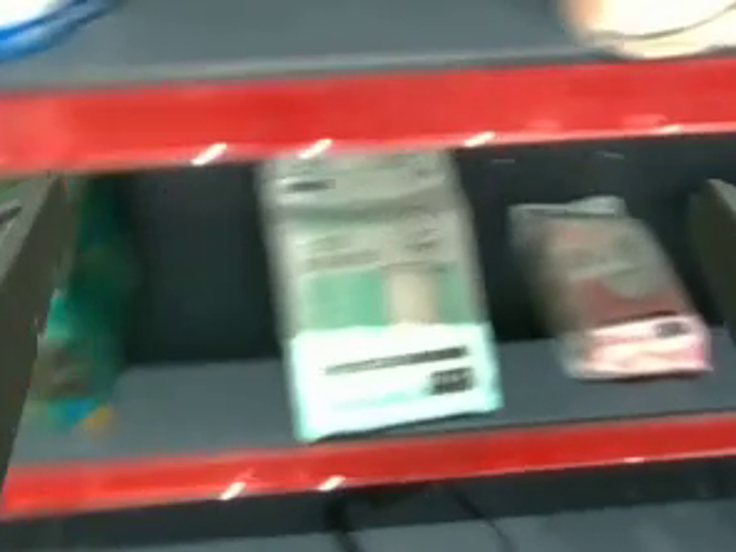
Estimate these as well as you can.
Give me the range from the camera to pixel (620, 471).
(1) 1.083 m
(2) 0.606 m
1
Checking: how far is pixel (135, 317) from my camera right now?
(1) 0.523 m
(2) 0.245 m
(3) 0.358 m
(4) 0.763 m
4
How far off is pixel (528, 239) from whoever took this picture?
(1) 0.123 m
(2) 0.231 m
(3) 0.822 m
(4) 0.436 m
3
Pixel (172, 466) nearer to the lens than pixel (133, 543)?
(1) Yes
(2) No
1
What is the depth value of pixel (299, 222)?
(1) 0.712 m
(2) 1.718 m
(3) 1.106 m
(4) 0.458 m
1
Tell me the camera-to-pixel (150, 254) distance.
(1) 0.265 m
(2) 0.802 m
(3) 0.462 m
2
